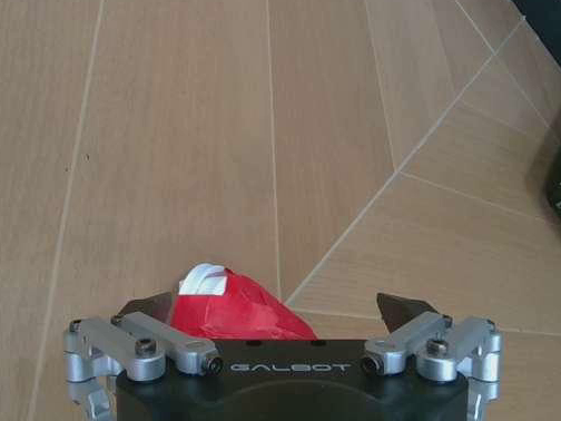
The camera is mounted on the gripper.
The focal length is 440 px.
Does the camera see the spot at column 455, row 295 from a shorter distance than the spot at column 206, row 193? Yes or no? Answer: no
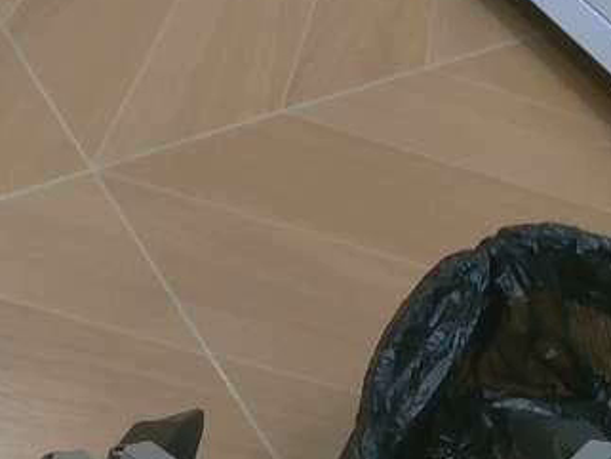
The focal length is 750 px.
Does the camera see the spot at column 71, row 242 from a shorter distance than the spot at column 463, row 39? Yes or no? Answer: yes
